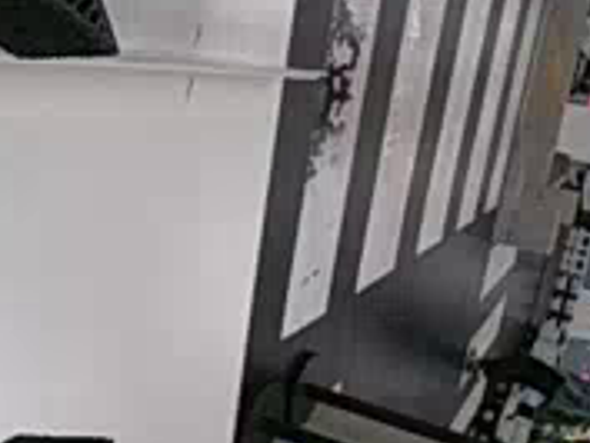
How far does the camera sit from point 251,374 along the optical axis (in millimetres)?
2573

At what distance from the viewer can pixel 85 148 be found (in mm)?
451

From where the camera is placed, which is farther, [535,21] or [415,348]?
[535,21]

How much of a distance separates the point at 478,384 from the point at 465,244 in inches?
139.94

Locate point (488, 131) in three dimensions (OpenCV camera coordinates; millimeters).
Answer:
(1433, -665, 5241)

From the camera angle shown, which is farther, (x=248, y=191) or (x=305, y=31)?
(x=305, y=31)

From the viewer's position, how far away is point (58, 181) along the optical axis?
17.29 inches

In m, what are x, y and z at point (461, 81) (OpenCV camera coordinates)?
(0.976, -0.815, 4.158)

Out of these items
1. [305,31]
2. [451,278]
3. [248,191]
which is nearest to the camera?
[248,191]

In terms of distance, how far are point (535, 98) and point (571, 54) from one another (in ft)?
3.907

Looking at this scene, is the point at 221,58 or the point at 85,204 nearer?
the point at 85,204

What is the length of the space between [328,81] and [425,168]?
1537mm

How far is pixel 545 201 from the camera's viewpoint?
23.280 ft

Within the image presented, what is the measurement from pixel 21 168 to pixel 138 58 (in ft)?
0.354

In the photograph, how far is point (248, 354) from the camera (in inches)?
98.65

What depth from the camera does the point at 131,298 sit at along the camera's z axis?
529 mm

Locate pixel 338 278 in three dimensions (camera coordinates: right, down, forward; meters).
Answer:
(0.196, 0.248, 3.148)

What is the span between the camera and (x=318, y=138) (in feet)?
8.518

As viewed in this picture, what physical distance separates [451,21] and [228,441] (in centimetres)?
333.3

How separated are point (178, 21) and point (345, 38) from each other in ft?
7.059

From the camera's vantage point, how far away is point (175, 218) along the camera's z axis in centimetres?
55.3

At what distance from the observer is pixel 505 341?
32.372 feet

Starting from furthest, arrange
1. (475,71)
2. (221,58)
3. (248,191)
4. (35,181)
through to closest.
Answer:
(475,71) → (248,191) → (221,58) → (35,181)
